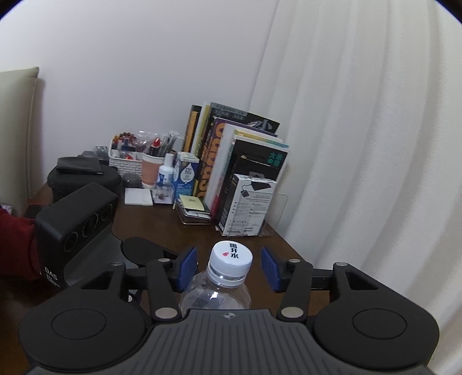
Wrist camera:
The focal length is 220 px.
<question>Real dimensions only: which is smaller, the white box at 247,202 or the white cap at 230,262?</question>
<answer>white cap</answer>
<question>If the white box at 247,202 is your reference, is the white cap at 230,262 up or down in this image?</question>
<answer>down</answer>
<question>depth check: moving the white cap at 230,262 to the black case at 63,184, does it go closer to the camera or farther from it?</question>
<answer>farther</answer>
<question>Which side of the image would the black case at 63,184 move toward on its way to the white cap at 230,262, the left or the right?</question>
<answer>right</answer>
